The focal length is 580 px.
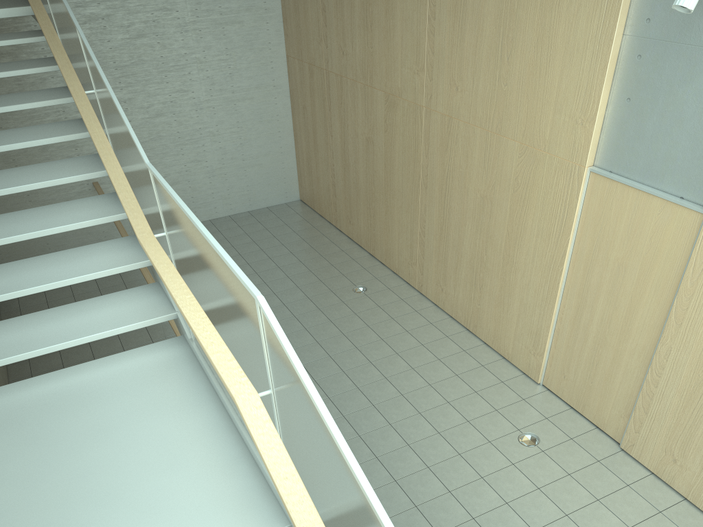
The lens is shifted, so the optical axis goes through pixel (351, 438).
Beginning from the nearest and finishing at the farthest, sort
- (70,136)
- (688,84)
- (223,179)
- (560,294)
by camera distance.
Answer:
(688,84) < (70,136) < (560,294) < (223,179)

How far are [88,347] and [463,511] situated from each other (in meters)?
4.61

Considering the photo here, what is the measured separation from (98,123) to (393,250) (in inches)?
178

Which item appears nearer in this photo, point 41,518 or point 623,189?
point 41,518

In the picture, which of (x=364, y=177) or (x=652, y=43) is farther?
(x=364, y=177)

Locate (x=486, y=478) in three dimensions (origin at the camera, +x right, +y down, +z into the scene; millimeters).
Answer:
(1121, 338, 4845)

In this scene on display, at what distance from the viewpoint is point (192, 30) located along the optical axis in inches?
301

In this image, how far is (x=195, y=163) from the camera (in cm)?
862

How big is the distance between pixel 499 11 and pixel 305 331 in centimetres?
342

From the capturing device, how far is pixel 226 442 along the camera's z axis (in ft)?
9.65

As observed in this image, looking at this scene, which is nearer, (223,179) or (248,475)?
(248,475)

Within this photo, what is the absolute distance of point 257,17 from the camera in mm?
7903

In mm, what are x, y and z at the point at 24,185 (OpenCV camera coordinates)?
(-2310, -1783, 4118)

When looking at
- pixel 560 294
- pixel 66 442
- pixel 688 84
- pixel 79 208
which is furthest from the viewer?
pixel 560 294

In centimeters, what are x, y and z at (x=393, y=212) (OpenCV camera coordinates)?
(52, -276, 712)

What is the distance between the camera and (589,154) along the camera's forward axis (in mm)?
4324

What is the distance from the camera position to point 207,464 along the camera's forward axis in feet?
9.28

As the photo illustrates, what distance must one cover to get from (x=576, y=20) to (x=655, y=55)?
679 mm

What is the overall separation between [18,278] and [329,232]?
562 centimetres

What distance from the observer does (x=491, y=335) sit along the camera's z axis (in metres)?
6.16

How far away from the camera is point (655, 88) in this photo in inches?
149

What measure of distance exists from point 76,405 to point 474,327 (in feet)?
14.5

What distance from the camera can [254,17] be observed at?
25.9 ft
